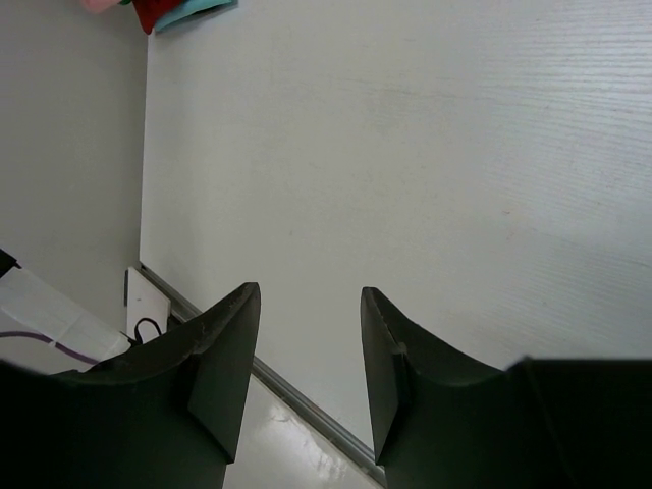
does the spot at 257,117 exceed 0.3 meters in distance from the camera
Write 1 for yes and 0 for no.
1
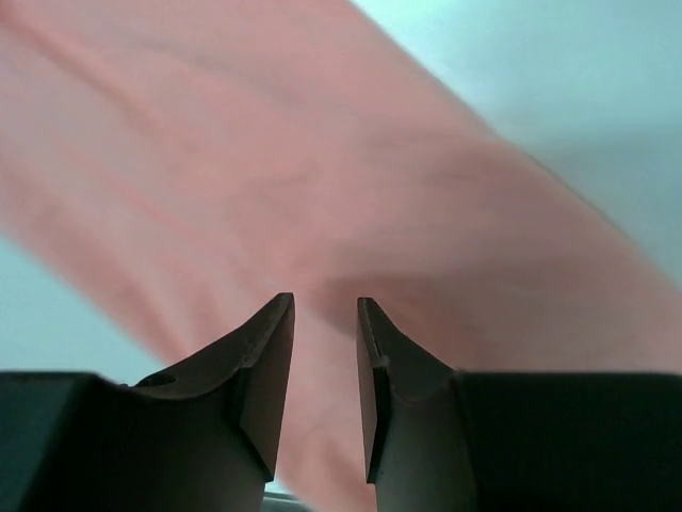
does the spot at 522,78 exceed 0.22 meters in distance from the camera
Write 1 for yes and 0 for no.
0
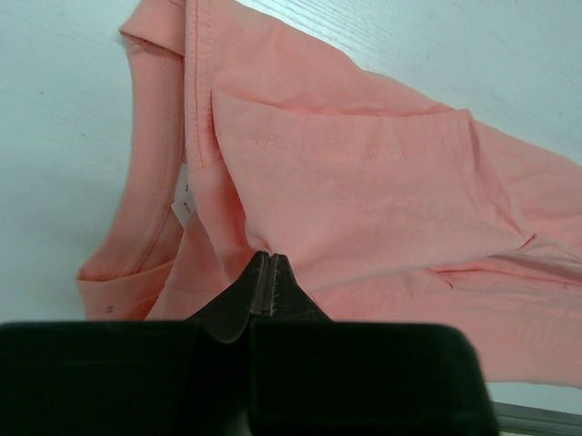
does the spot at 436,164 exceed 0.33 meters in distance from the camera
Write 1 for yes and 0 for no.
0
